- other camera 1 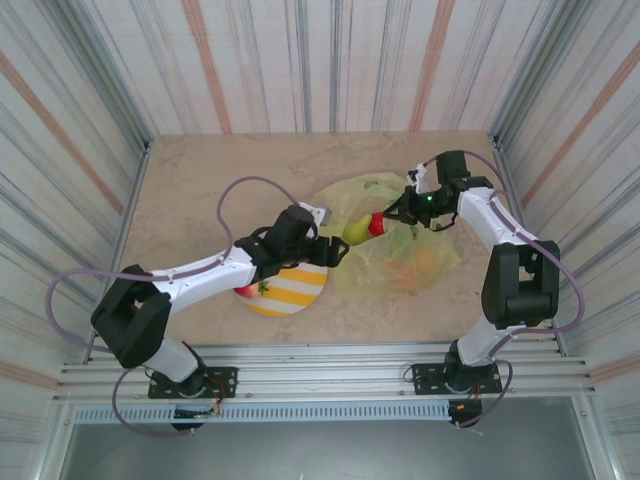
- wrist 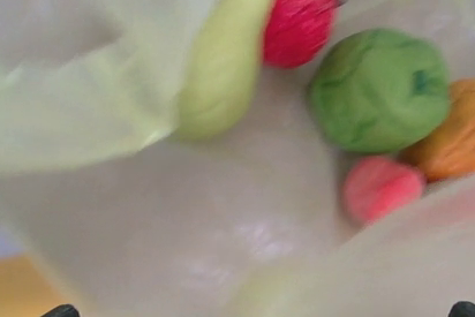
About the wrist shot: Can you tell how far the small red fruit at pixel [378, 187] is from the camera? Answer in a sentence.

It's about 24.2 centimeters away.

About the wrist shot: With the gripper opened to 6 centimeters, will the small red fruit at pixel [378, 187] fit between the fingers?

yep

